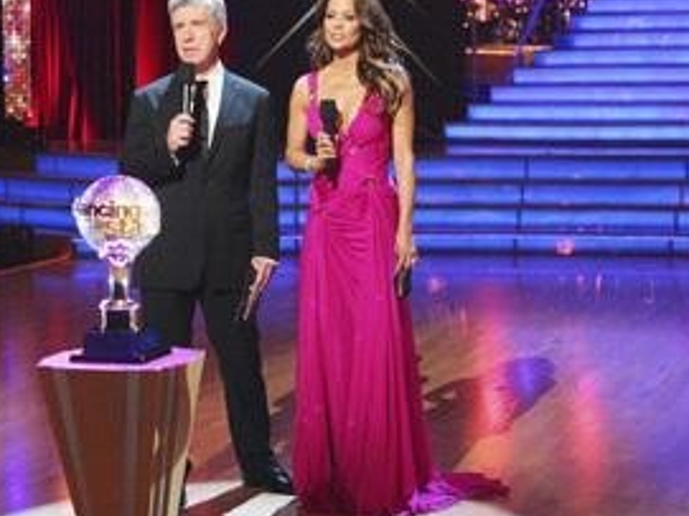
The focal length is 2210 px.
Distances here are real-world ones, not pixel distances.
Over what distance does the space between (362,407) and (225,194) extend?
2.24 feet

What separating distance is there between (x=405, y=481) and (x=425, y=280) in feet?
18.6

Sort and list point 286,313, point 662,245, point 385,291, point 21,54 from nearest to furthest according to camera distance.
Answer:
1. point 385,291
2. point 286,313
3. point 662,245
4. point 21,54

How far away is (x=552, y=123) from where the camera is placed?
15316mm

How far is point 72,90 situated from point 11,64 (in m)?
1.02

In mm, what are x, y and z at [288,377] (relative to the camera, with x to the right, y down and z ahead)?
(-216, 460, 8507)

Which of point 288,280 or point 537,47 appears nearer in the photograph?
point 288,280

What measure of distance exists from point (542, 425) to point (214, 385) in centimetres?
146

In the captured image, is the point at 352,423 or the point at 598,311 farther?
the point at 598,311

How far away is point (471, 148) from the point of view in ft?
49.1

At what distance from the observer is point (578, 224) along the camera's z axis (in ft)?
43.1

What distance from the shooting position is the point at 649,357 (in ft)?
29.4

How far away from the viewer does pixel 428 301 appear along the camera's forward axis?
1081 cm

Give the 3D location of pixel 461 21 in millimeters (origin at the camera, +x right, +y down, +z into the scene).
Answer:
(774, -1566, 14585)

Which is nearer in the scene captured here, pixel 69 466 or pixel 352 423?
pixel 69 466

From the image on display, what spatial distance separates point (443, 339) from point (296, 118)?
11.6 feet

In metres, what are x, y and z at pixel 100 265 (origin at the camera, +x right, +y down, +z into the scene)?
(-1.39, 0.04, 12.58)

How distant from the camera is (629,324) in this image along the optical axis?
9.92 m

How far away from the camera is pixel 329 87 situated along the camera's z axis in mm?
6033

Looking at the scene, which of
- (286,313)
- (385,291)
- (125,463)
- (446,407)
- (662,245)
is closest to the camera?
(125,463)

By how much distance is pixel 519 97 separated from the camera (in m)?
15.8

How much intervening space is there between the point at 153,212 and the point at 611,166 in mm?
9425

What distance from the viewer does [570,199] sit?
13346 millimetres
